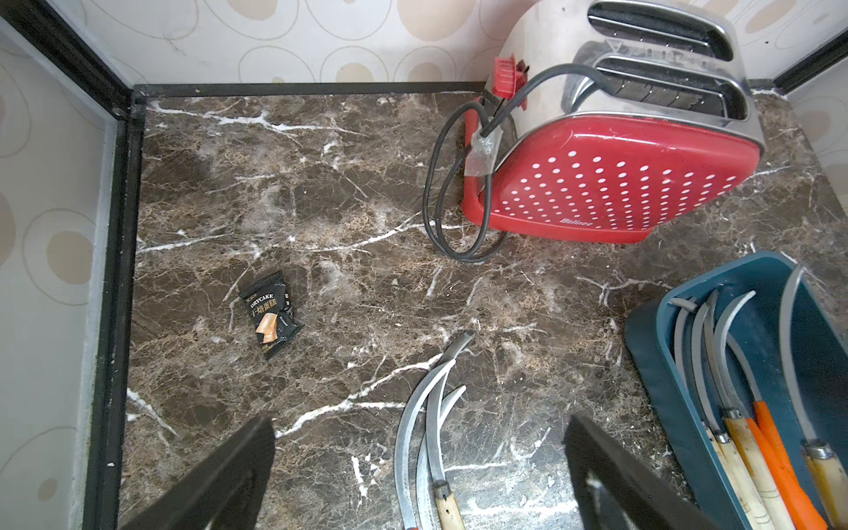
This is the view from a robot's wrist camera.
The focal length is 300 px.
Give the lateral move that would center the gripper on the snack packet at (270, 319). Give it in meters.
Left by 0.165 m

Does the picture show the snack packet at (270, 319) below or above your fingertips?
Above

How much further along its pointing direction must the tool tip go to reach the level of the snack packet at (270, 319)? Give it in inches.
8.0 in

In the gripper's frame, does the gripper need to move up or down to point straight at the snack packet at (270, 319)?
Down

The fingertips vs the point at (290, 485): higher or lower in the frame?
Higher

